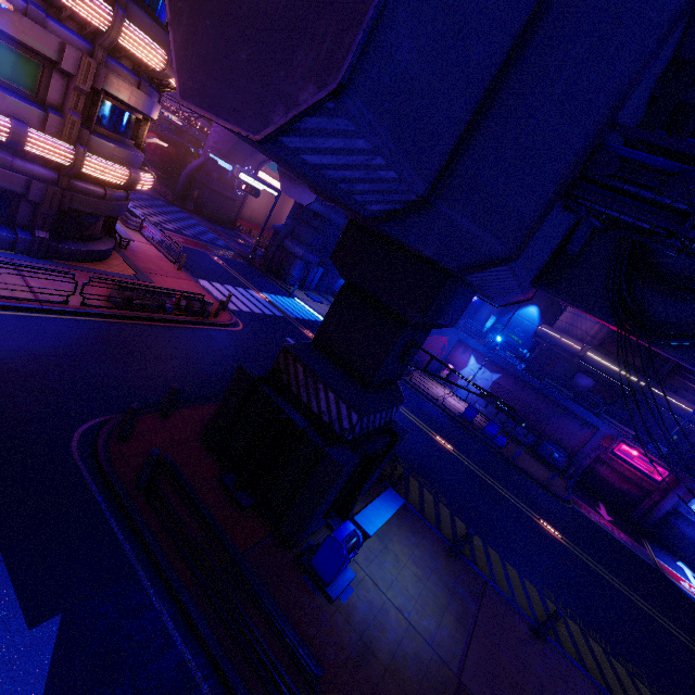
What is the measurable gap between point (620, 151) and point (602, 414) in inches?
1010

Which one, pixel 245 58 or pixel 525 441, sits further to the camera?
pixel 525 441

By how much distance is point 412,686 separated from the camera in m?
7.06

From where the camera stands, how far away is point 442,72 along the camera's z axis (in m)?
4.28

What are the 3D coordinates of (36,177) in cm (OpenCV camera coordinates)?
(-1176, -643, 1314)

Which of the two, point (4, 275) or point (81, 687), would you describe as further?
point (4, 275)

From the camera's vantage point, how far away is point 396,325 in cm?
828

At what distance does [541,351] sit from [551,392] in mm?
9074

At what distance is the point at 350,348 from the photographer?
8922 mm

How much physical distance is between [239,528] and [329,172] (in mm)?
7841

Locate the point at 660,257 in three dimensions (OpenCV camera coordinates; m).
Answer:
(7.57, -2.17, 8.40)

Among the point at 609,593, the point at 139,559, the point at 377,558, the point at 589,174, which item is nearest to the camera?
the point at 589,174

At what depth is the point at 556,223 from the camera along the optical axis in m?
7.39

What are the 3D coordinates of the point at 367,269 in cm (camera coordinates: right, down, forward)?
(47, -182, 814)

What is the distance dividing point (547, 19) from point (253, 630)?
35.3 ft

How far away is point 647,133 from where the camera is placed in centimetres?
556

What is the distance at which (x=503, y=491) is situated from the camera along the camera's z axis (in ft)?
59.3

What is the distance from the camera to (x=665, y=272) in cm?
789

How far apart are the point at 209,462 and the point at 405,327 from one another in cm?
640

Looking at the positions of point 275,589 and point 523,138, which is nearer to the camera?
point 523,138

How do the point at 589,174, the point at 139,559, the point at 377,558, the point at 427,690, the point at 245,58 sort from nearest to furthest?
the point at 245,58, the point at 589,174, the point at 139,559, the point at 427,690, the point at 377,558

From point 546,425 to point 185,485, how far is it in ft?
89.4

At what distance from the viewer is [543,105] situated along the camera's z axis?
5496 mm
